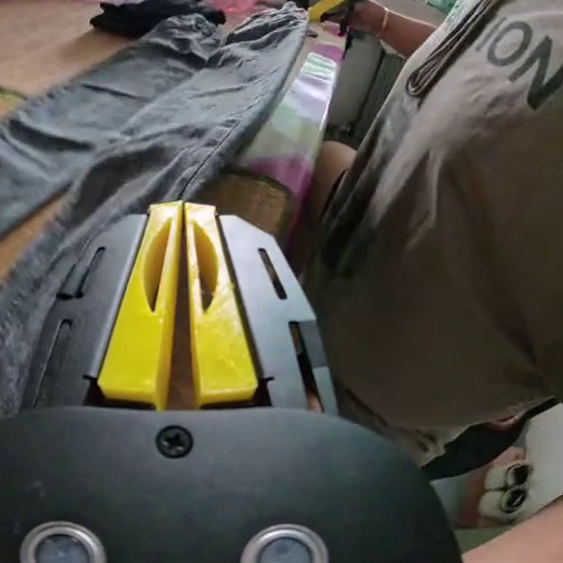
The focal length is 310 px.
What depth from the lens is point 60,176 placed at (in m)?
0.303

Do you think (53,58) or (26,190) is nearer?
(26,190)

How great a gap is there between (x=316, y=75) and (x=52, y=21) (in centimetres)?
96.7

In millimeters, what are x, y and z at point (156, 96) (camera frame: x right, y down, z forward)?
(-209, -323, 454)

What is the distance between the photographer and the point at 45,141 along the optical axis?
1.062ft

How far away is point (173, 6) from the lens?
24.98 inches

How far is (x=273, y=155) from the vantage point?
0.466m

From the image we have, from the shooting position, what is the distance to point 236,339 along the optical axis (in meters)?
0.078

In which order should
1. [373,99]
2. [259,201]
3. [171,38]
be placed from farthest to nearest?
[373,99] > [171,38] > [259,201]

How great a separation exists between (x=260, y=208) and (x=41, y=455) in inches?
14.34

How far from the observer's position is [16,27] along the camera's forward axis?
562mm

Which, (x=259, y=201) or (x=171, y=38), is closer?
(x=259, y=201)

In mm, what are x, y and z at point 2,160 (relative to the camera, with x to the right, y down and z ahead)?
(-363, -144, 280)

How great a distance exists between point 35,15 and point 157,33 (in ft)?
2.553

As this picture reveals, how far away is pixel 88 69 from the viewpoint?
45.9 cm

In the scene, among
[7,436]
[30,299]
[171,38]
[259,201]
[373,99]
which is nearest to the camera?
[7,436]

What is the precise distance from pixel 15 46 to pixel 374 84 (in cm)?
166.1

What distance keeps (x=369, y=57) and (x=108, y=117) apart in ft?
4.979

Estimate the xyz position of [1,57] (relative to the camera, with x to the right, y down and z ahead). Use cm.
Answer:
(-69.9, -55.7, 43.5)

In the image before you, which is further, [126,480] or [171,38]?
[171,38]

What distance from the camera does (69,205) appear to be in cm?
28.4

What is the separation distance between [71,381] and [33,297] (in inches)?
9.58

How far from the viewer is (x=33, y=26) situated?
23.07 inches
